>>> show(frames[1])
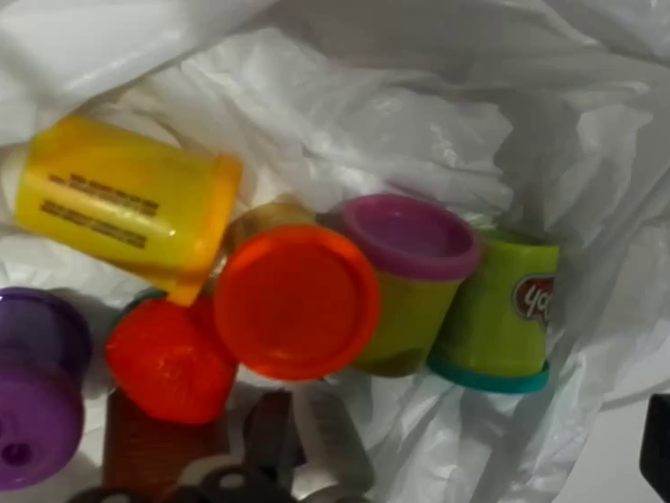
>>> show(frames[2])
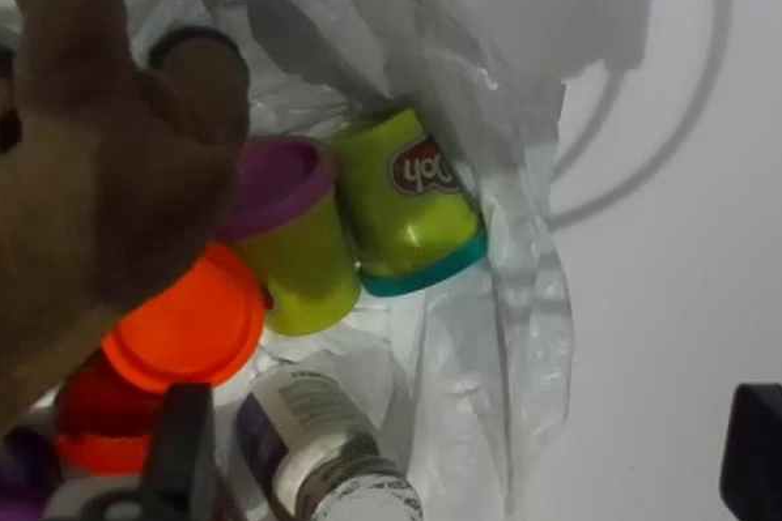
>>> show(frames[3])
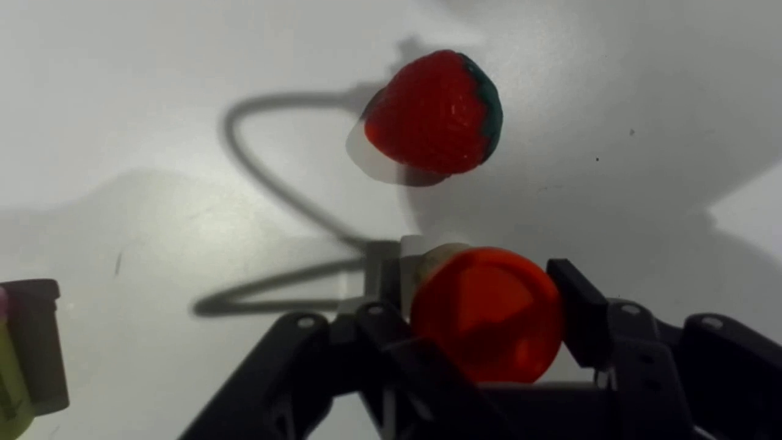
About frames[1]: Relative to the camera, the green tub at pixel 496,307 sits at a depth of 0.234 m.
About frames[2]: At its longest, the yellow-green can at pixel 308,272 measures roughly 0.068 m.
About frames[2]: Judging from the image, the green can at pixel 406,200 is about 0.058 m long.
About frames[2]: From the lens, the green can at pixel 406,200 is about 0.313 m away.
